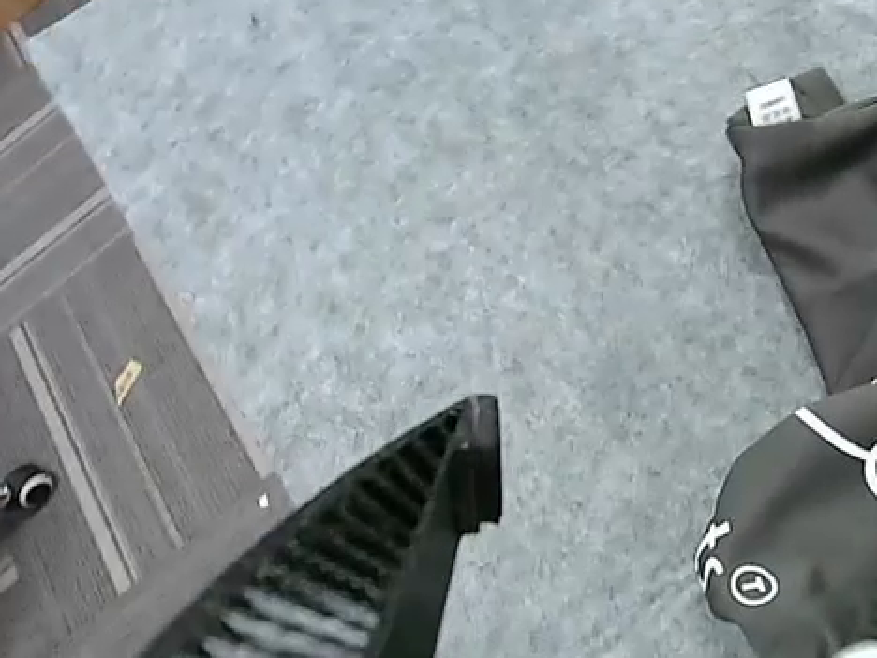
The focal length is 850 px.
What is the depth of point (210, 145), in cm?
37.8
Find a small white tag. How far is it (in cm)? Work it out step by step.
Location: (772, 104)
Opposite edges: (748, 112), (795, 98)
Span in pixels = √((795 − 748)² + (112 − 98)²) = 49 px
Actual span ≈ 1.6 cm
Depth = focal length × actual span / span in pixels = 850 × 1.6 / 49 = 27.8 cm
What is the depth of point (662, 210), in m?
0.302
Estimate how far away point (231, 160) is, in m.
0.373
